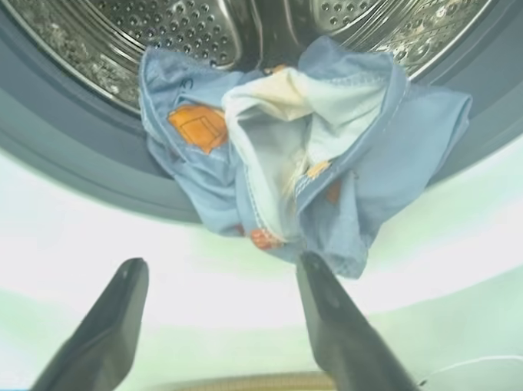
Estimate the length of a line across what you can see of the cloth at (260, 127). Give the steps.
True span ~ 15.6 cm
Edges: (139, 80), (422, 190)
Apparent span = sqrt((422 - 139)**2 + (190 - 80)**2) = 304 px
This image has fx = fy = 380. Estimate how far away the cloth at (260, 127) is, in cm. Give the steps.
Depth = focal length * true span / apparent span = 380 * 15.6 / 304 = 19.5 cm
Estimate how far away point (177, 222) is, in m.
0.218
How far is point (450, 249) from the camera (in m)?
0.233
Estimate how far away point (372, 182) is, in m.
0.166
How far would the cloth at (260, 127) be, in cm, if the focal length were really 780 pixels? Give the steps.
Depth = focal length * true span / apparent span = 780 * 15.6 / 304 = 40.0 cm
